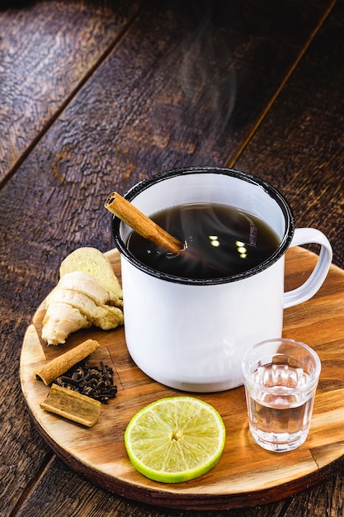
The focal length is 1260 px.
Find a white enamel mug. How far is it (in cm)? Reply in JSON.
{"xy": [208, 307], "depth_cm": 59.3}
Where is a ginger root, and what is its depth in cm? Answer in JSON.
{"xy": [80, 304], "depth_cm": 65.7}
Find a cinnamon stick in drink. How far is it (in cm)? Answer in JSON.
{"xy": [142, 224], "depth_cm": 61.7}
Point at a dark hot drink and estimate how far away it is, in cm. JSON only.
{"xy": [208, 241], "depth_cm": 64.8}
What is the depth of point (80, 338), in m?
0.663
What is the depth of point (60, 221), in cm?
77.9
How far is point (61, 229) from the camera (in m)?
0.773
